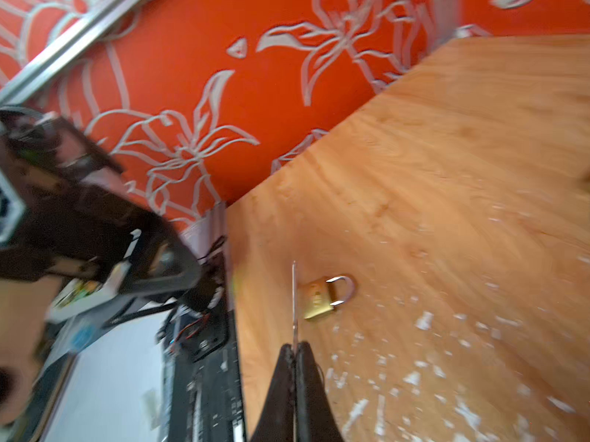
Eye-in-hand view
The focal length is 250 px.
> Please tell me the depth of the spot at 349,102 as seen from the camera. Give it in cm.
66.9 cm
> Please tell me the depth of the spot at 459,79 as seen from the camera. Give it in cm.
49.5 cm
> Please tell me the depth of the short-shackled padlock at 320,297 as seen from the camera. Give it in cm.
32.9 cm
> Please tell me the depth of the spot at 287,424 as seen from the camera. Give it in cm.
6.2 cm
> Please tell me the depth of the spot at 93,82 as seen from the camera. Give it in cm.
50.4 cm
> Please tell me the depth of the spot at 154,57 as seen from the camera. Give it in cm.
50.9 cm
